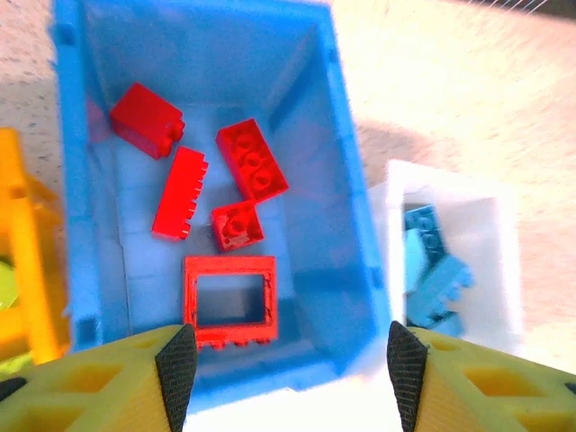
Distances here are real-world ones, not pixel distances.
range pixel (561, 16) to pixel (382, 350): 0.589 metres.
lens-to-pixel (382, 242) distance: 0.250 metres.
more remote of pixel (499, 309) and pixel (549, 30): Pixel (549, 30).
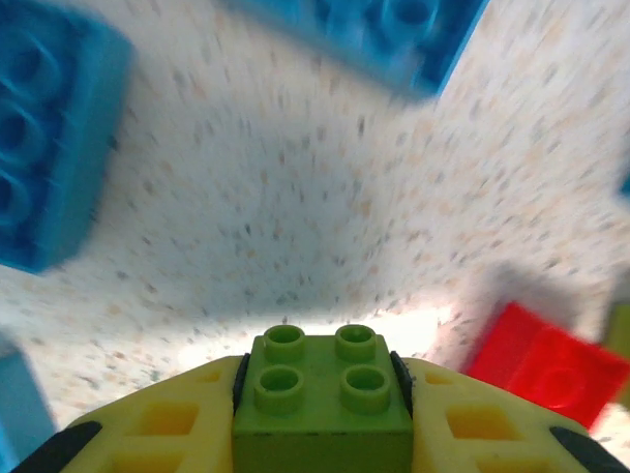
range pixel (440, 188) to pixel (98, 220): 0.104 metres.
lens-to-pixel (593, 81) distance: 0.120 metres.
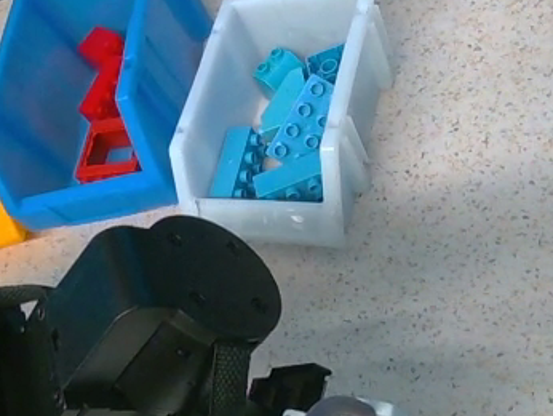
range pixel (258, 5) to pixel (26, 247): 0.294 metres.
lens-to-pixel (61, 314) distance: 0.215 metres.
